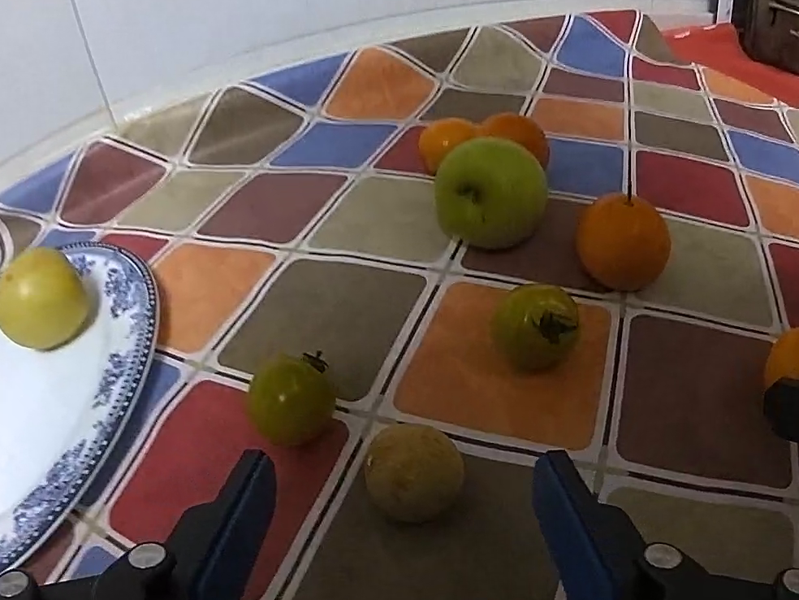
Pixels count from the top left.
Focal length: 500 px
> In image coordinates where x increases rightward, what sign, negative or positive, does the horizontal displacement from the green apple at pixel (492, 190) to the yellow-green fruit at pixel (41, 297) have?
negative
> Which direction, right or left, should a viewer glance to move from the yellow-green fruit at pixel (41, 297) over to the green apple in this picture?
right
